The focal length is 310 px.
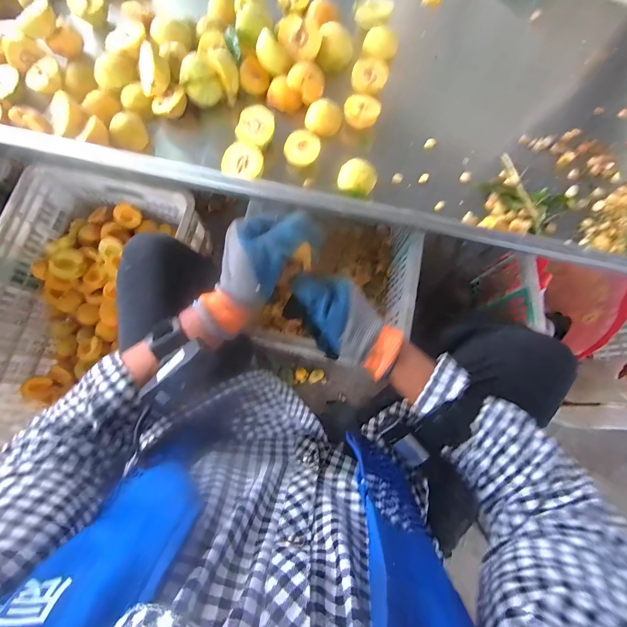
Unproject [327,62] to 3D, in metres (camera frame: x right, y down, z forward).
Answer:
(0.023, -0.412, 0.503)

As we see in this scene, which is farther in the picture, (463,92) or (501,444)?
(463,92)

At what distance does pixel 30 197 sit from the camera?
2.028ft

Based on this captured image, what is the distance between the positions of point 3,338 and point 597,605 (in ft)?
2.97

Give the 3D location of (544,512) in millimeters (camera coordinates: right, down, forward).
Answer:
(179, 154, 238)

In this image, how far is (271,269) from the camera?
288mm

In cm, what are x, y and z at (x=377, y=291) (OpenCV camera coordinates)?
(15.9, -5.6, 76.1)

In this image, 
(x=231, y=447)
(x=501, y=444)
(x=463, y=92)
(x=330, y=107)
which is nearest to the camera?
(x=501, y=444)

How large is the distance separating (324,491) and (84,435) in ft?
0.70

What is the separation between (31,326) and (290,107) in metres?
0.71

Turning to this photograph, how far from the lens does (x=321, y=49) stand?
49.2 cm

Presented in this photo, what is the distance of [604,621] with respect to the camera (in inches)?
6.94

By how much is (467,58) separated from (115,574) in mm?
995

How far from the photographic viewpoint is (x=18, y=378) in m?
0.67

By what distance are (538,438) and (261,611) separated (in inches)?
10.19

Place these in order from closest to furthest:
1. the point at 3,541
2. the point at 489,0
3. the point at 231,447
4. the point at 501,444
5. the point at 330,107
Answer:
1. the point at 3,541
2. the point at 501,444
3. the point at 231,447
4. the point at 330,107
5. the point at 489,0

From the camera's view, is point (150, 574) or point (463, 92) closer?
point (150, 574)

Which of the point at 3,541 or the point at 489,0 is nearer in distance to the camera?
the point at 3,541

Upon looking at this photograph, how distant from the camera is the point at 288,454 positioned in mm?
319

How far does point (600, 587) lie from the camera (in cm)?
19.3

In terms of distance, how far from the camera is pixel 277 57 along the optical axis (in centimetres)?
48.5

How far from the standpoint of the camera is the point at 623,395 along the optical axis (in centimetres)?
61.9

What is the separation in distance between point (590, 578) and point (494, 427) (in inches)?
4.12
